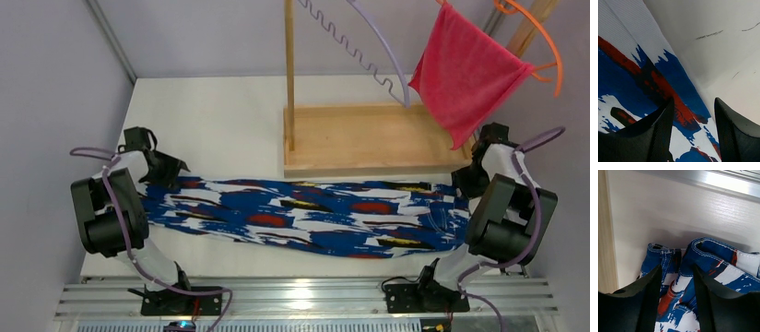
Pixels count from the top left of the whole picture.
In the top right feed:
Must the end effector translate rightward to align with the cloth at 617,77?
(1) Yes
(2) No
(2) No
